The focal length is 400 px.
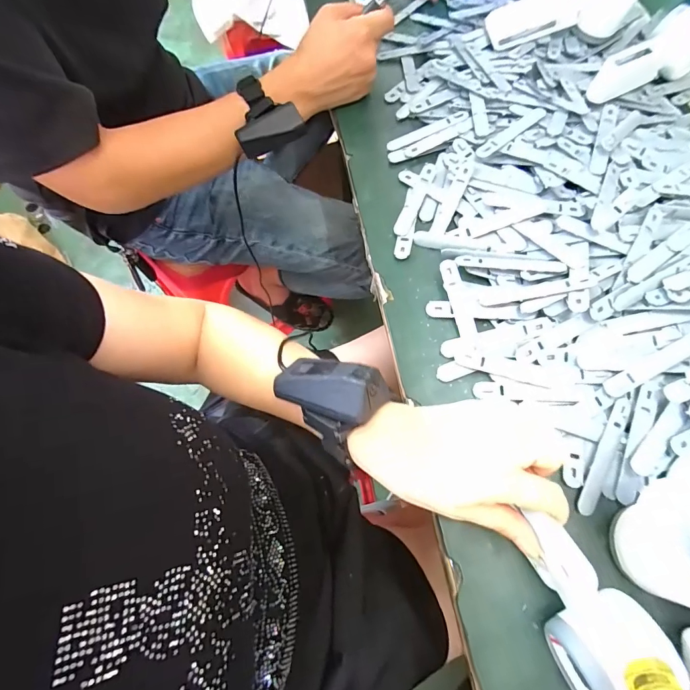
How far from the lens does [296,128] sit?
1.340 feet

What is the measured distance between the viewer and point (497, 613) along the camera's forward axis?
11.02 inches

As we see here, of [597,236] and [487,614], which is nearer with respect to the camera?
[487,614]

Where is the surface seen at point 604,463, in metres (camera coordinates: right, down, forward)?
(0.203, 0.091, 0.297)

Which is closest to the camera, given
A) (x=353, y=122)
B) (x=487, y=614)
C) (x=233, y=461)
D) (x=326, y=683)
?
(x=233, y=461)

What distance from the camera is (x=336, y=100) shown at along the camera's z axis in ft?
1.494

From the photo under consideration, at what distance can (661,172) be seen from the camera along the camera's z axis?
371 millimetres

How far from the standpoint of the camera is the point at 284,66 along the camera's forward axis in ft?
1.407

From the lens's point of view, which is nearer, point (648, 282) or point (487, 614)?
point (487, 614)

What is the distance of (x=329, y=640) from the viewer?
375 millimetres

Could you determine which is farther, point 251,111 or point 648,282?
point 251,111

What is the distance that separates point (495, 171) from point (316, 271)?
34.4 centimetres

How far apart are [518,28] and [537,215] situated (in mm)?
276

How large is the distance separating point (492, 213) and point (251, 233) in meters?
0.381

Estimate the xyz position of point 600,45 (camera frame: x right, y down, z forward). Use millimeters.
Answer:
(318, -371, 455)

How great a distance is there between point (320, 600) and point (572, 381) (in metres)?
0.309

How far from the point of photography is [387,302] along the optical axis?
370 millimetres

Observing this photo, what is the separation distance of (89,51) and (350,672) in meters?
0.672

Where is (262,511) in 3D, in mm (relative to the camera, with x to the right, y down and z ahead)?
(-62, 128, 316)

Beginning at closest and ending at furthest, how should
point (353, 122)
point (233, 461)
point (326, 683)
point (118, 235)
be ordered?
1. point (233, 461)
2. point (326, 683)
3. point (353, 122)
4. point (118, 235)

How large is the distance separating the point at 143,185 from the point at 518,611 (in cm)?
51.7

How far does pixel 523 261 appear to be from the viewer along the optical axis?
34.9 cm

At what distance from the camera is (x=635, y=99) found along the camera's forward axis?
42.4cm
